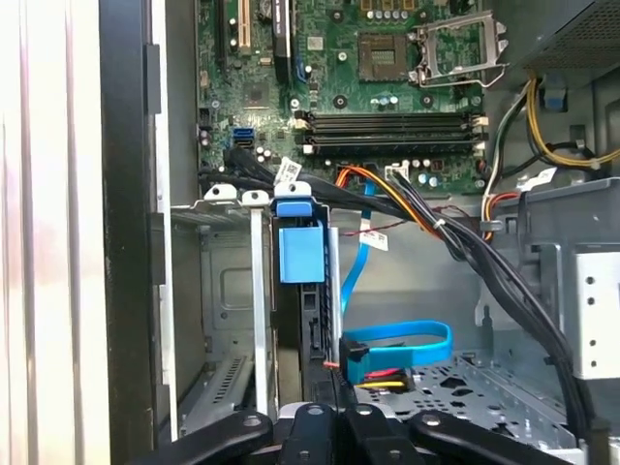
- Would point (499,406) be more than 120 mm from the camera in this shot? Return a boolean.
= True
- Work out how far point (615,387) is from point (542,380). Use mm. A rough figure will do. Just the number.
= 71
- How far away does point (268,141) sit from the point where this was shot? Use mm. A rough figure will do. Just the number.
= 322
- How far into the scene is point (328,31), counting from the camera? Use mm. A rough figure will do. Just the number.
= 328
- How distant is point (141,191) from point (328,31)? Use mm. A rough figure will do. Just the number.
= 244
